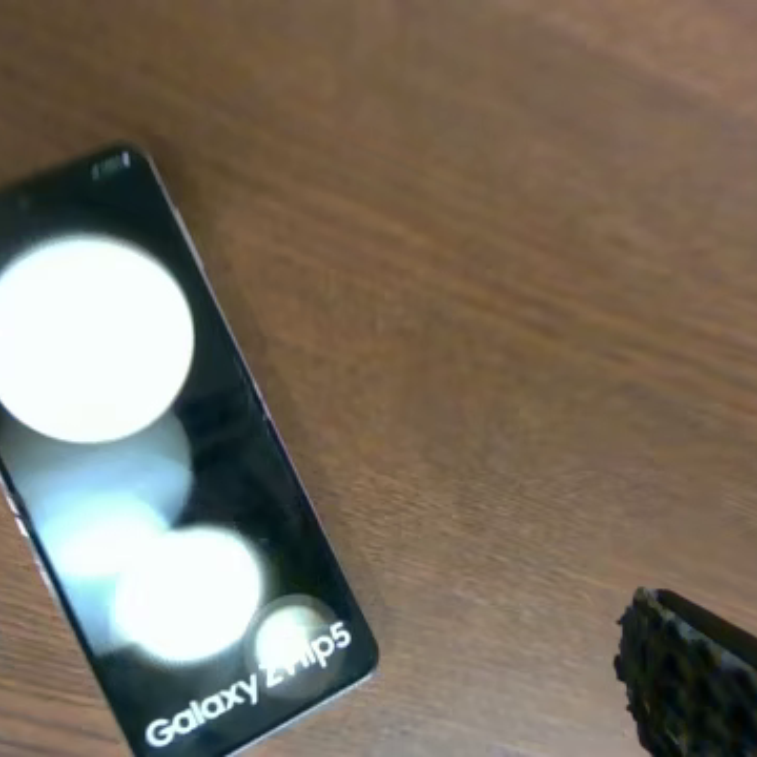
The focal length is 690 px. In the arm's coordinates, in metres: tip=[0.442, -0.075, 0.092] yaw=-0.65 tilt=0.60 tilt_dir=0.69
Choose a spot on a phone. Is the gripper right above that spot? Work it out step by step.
Phone: pixel (165, 516)
Where the gripper would land: (260, 545)
Offset right in the image ≈ -0.026 m
Offset up in the image ≈ 0.008 m
Image right, in the arm's axes = (cos(yaw), sin(yaw)) = (cos(-0.65), sin(-0.65)) = (0.796, -0.605)
Image up, in the arm's axes = (-sin(yaw), cos(yaw)) = (0.605, 0.796)
Move = offset right × image right + offset up × image up = -0.026 × (0.796, -0.605) + 0.008 × (0.605, 0.796) = (-0.016, 0.022) m
New position = tip + move = (0.442, -0.075) + (-0.016, 0.022) = (0.426, -0.053) m
Length of the move = √((-0.016)² + 0.022²) = 0.027 m
Lined up (within 0.02 m)? 0.027 ≥ 0.02, so no
